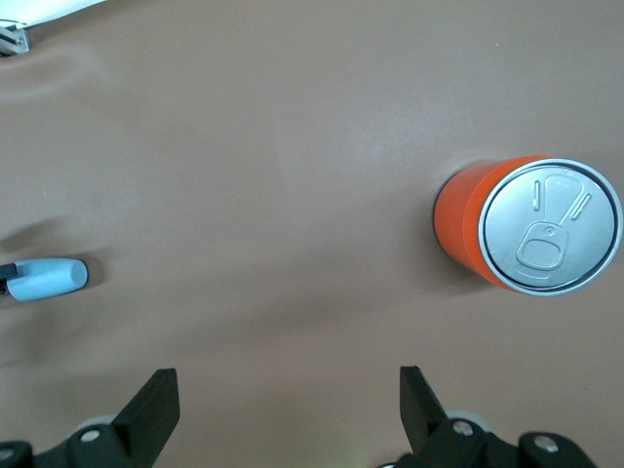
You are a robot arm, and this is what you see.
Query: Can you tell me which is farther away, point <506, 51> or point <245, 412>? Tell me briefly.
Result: The more distant is point <245, 412>.
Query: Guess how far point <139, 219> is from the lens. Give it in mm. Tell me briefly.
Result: The depth is 713mm.
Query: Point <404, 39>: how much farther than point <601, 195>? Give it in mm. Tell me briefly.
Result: Point <404, 39> is 186mm farther back.
